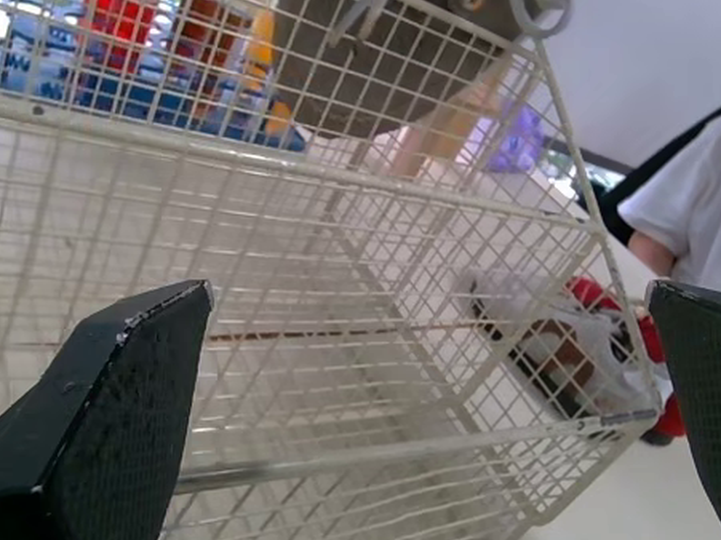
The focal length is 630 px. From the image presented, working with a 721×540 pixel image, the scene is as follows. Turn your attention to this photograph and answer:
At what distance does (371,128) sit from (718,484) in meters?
0.263

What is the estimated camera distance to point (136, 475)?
0.073 meters

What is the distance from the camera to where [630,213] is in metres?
1.049

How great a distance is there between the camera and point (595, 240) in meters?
0.245

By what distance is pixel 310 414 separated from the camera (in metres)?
0.304

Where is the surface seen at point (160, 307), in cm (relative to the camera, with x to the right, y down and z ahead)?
(-2.6, 0.5, 8.3)

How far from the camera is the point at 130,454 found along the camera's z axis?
0.072 metres

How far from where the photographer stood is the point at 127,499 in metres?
0.071

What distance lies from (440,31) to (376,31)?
2.8cm

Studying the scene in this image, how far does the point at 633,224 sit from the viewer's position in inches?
41.08

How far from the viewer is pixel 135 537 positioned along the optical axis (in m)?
0.073

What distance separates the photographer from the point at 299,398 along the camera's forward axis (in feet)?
1.014

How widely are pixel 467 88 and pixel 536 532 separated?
0.218 metres

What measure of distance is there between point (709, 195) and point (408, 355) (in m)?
0.794

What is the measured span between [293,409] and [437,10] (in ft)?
0.622

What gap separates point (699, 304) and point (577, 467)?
0.224 metres

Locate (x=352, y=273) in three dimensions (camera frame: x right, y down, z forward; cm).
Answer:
(-0.5, 0.2, 41.2)

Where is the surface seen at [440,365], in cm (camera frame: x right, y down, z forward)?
(4.8, 5.6, 37.6)
